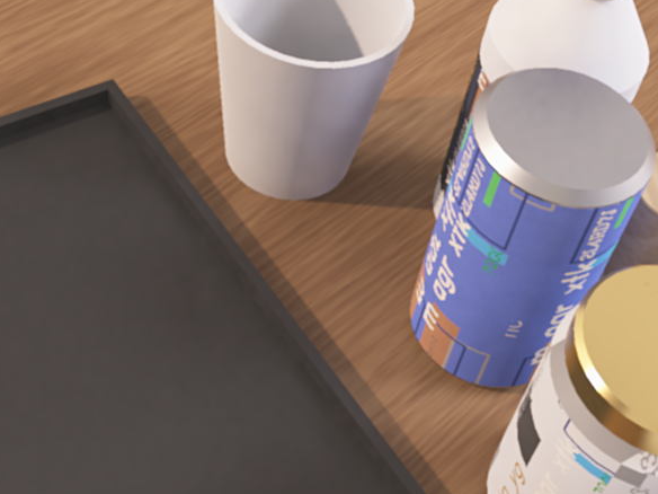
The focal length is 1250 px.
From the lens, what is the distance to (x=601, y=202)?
1.361 feet

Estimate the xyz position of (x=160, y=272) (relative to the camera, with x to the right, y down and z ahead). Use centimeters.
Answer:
(-6.9, 1.0, 51.5)

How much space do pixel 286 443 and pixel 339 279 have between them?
0.085 metres

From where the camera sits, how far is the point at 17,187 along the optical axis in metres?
0.532

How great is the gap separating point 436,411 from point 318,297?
0.070m

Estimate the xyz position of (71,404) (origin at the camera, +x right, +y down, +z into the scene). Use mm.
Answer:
(-96, 59, 472)

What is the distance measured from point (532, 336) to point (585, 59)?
0.347ft

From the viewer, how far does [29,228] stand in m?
0.520

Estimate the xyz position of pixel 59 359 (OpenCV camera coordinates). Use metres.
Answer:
(-0.103, 0.043, 0.484)

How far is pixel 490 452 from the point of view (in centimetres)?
48.8

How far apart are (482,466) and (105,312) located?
0.160 m

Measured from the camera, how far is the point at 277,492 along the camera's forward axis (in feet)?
1.514

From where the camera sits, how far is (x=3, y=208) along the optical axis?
0.524m

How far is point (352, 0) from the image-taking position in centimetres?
53.7

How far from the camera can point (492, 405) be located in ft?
1.645

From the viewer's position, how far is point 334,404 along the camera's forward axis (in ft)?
1.597

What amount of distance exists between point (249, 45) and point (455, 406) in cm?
16.3
